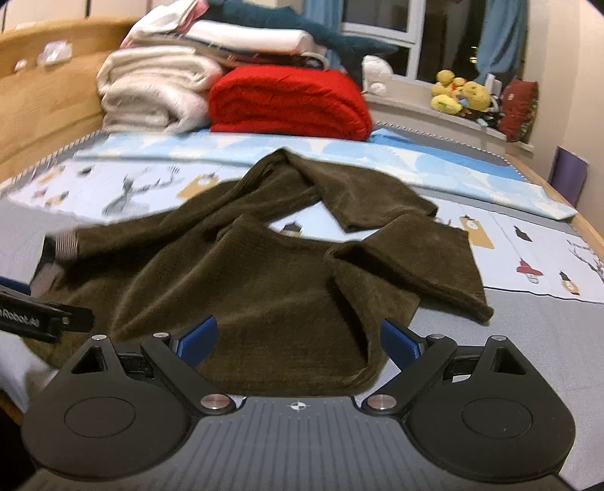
Operator: between the spot at pixel (330, 370) and the spot at pixel (446, 308) which is further from camera
Robot: I think the spot at pixel (446, 308).
Operator: Depth of the spot at pixel (268, 77) from the viewer (centimeters)?
Robot: The camera is 75.8cm from the spot at pixel (268, 77).
Operator: i need the depth for the spot at pixel (487, 50)
Measure in centimeters.
Robot: Roughly 118.7cm.
Operator: between the spot at pixel (442, 153) and the spot at pixel (502, 359) which is further from camera
Robot: The spot at pixel (442, 153) is the more distant one.
Operator: Along the viewing direction, how far away is the spot at pixel (463, 158) (centimeters)?
Robot: I'd estimate 97.0cm.
